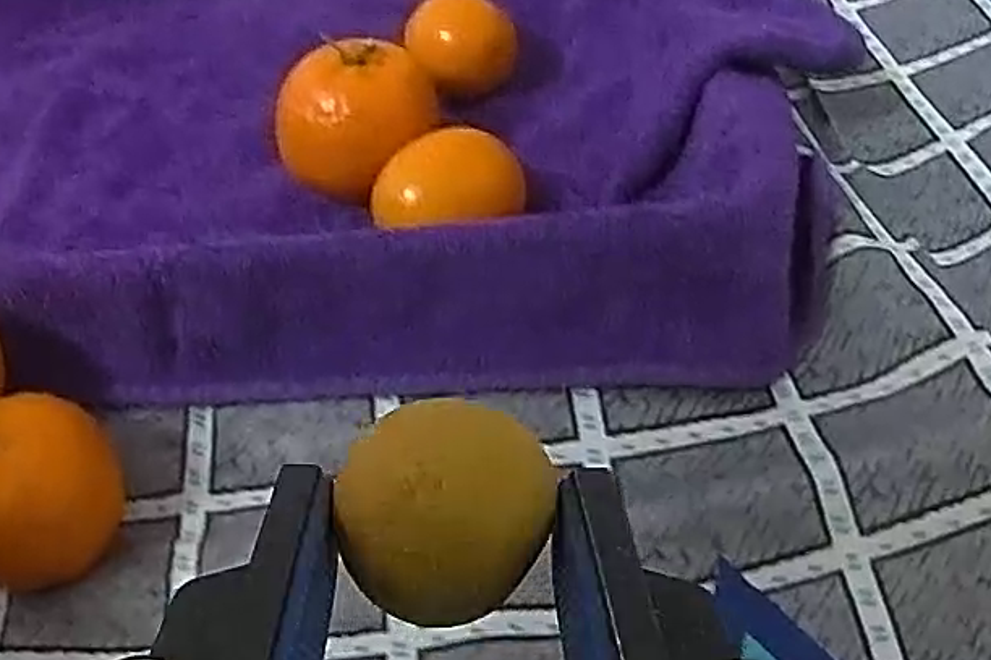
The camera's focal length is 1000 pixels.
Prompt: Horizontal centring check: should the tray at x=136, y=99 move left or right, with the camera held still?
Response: right

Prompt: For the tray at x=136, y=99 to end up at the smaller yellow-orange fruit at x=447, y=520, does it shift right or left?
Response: right

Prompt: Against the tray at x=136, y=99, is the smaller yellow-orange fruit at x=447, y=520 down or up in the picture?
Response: down

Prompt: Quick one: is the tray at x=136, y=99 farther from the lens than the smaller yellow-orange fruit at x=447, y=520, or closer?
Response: farther

